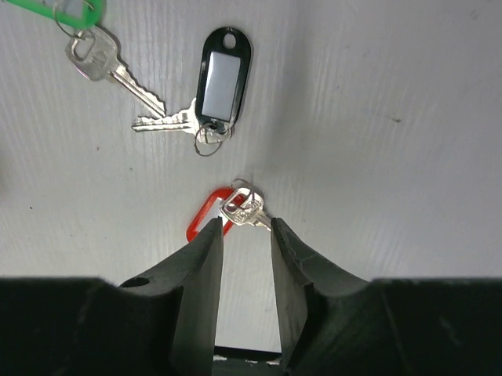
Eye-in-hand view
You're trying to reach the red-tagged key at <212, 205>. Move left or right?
I'd say left.
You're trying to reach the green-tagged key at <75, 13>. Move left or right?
I'd say left.
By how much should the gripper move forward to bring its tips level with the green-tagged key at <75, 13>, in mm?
64 mm along the approach axis.
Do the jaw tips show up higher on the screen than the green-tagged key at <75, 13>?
No.
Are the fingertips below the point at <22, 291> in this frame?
No.
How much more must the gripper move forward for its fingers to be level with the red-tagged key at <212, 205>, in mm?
26 mm from the fingertips.
